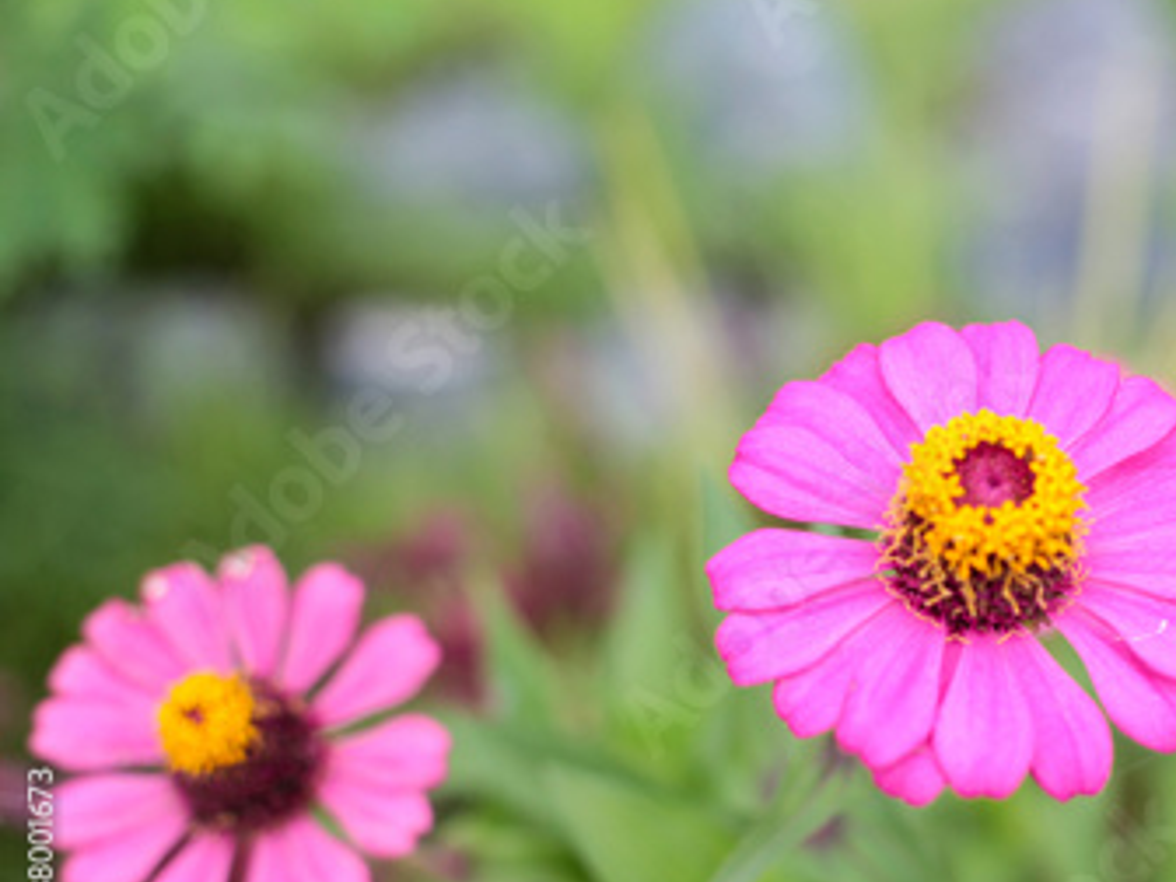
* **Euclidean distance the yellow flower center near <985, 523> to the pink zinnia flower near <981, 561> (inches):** 0.2
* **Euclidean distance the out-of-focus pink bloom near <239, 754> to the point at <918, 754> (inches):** 3.8
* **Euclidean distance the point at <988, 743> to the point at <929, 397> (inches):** 1.8
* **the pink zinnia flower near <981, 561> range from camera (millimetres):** 302
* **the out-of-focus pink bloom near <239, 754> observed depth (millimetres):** 328
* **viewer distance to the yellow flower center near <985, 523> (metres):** 0.301
